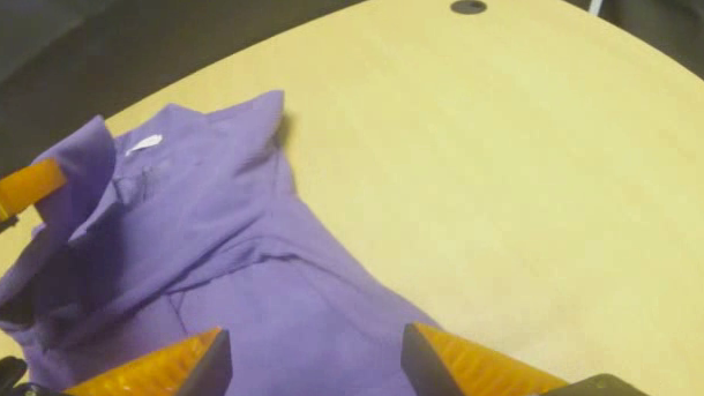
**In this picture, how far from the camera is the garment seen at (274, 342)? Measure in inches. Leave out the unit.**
9.2

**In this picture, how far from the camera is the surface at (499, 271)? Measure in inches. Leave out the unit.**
9.2

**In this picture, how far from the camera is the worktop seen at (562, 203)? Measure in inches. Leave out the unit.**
9.7

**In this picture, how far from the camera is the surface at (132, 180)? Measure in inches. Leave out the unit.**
15.1

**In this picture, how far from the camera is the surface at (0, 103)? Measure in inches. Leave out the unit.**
16.1

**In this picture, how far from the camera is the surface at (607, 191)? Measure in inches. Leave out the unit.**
9.5

